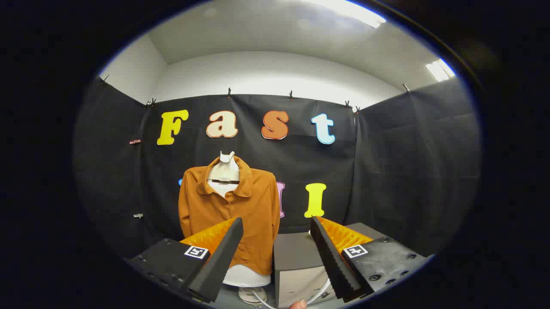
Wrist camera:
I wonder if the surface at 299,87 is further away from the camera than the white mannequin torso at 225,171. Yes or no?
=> yes
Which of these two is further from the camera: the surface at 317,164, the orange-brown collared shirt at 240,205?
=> the surface at 317,164
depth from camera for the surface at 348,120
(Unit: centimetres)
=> 106.3 centimetres
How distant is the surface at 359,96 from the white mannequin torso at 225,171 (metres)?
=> 1.481 metres
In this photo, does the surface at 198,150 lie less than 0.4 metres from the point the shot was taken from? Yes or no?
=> no
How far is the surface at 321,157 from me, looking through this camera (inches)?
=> 39.9 inches
